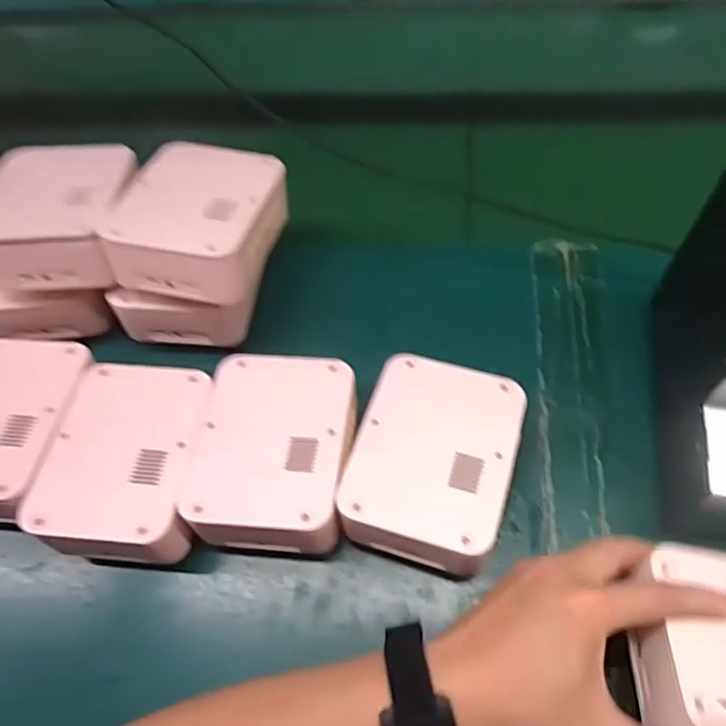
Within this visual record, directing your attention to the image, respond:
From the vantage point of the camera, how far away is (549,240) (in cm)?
52.1

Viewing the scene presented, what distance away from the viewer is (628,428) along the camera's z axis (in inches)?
16.74

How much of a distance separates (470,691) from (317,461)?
0.526 feet

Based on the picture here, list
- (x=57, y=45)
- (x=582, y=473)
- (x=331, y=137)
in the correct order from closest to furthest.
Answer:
(x=582, y=473) < (x=331, y=137) < (x=57, y=45)

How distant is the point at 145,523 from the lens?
367mm

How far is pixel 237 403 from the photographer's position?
41.3cm

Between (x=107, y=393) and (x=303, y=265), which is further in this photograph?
(x=303, y=265)

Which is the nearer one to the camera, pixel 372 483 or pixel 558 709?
pixel 558 709

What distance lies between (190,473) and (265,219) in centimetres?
18.6

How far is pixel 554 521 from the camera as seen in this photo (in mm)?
402

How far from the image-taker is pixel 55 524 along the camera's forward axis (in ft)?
1.212

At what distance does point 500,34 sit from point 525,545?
26.96 inches

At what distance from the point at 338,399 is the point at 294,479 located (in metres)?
0.064

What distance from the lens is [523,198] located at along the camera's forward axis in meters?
0.633

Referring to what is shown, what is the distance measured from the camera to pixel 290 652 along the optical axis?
14.97 inches

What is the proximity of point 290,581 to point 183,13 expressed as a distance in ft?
2.457

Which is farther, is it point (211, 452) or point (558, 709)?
point (211, 452)

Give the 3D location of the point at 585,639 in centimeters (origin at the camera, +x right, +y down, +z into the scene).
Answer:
(10.4, 13.0, 27.4)

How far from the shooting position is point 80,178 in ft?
1.504

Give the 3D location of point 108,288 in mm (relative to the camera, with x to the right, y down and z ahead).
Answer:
(-185, -54, 439)

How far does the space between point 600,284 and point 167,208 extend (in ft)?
1.120

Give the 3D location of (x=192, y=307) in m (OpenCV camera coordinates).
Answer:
(-0.127, -0.042, 0.448)

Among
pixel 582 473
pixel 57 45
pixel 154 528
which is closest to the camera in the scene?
pixel 154 528
